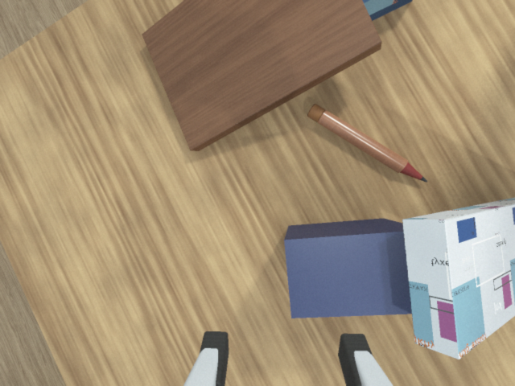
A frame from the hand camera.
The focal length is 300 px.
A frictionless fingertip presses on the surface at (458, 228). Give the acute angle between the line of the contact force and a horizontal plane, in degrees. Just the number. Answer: 50
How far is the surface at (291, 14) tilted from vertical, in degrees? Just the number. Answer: 76
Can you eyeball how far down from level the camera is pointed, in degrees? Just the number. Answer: 82
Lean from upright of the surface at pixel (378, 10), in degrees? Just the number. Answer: 0
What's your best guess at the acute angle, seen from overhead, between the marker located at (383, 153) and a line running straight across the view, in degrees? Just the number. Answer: 34
